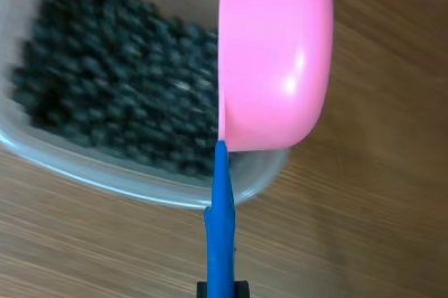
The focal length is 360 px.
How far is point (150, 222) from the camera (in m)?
0.256
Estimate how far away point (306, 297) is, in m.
0.290
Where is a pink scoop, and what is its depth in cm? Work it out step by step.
Location: (274, 22)
Edges: (218, 71), (328, 71)
Apparent size = 328 - 218 = 110 px
Physical size ~ 3.5 cm
Distance = focal length * physical size / apparent size = 360 * 3.5 / 110 = 11.5 cm
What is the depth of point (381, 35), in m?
0.281
